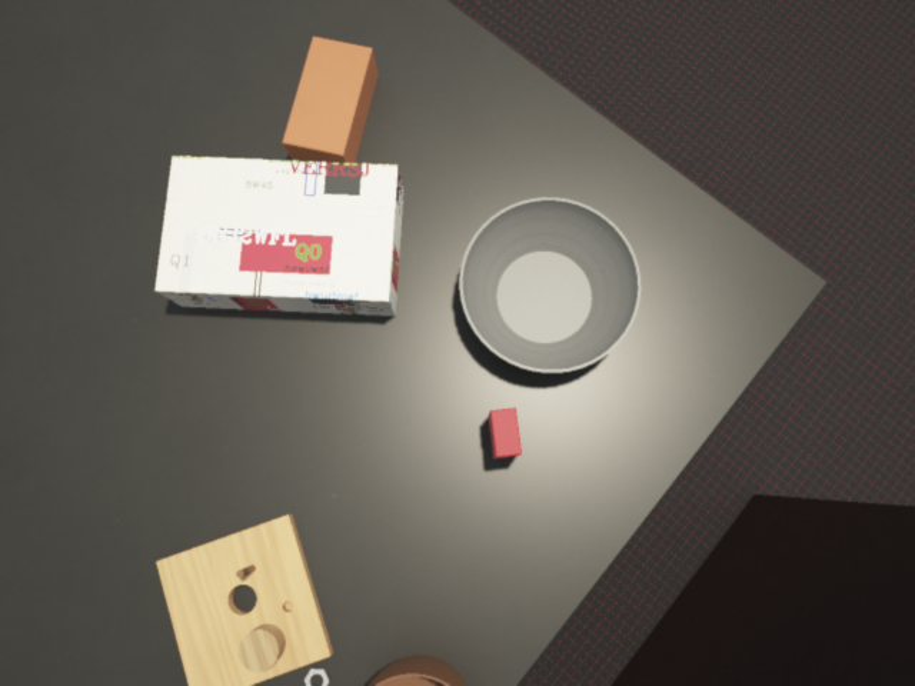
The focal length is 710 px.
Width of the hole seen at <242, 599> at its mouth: 0.9 in
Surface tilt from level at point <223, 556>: 0 degrees
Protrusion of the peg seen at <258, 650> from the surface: 0.8 in
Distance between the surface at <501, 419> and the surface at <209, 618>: 10.4 in
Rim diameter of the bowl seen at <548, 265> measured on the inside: 5.2 in
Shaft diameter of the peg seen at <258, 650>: 1.1 in
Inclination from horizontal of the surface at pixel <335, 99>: 0 degrees
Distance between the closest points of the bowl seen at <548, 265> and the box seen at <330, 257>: 2.0 in
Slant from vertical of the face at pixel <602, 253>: 36 degrees
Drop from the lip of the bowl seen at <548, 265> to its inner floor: 1.7 in
